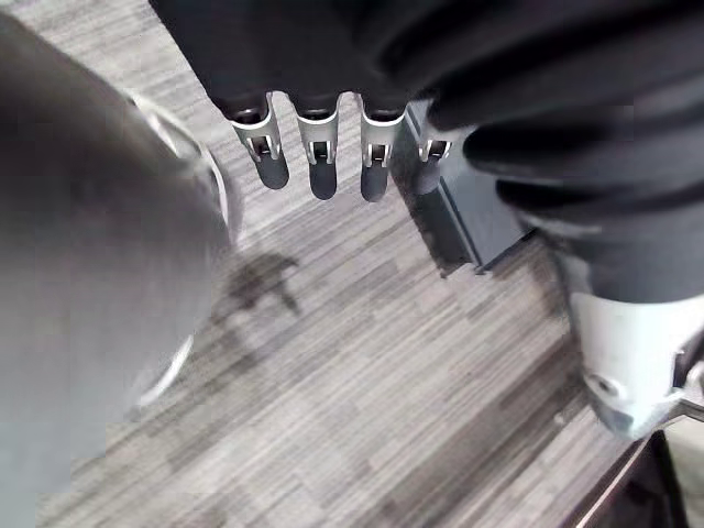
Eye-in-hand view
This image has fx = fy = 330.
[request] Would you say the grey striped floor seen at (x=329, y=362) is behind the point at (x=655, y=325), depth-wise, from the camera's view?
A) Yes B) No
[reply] A)
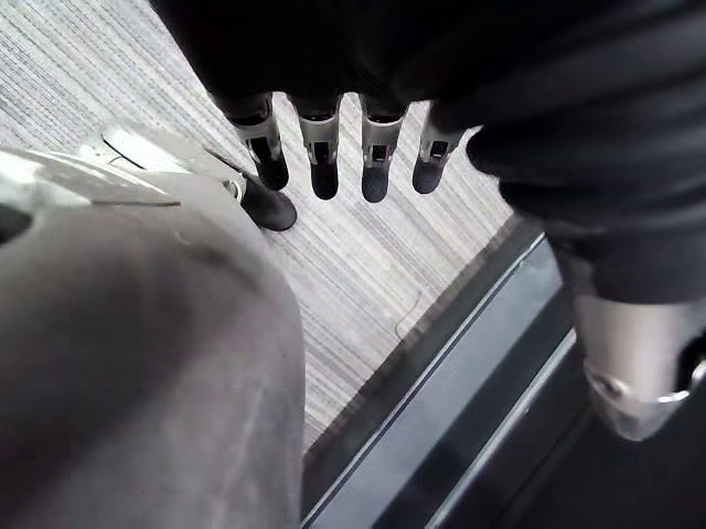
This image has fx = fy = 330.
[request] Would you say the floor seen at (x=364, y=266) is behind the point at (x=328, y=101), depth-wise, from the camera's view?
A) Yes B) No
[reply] A)
